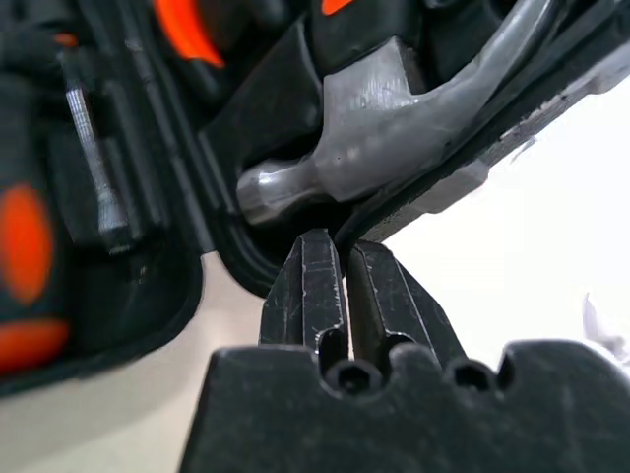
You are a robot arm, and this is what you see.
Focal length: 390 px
Q: How far would I have to move to get from point (443, 203) to point (153, 101) in a straight line? Answer in cm. Leave out the unit.
A: 11.9
Q: Can you tell how far point (273, 183) is from the camera? Answer in cm. Leave out the unit.
A: 12.7
Q: what is distance of point (34, 445) to the camera
Answer in cm. Leave out the unit.
A: 9.9
Q: Estimate how far from the lens point (153, 101) is. Answer in cm. Leave out the unit.
A: 15.4
Q: Tell me whether point (72, 309) is closer to the camera than point (119, 53).
A: Yes.
Q: How far away from the viewer does point (449, 106) sit? Answer in cm. Leave out the unit.
A: 8.9
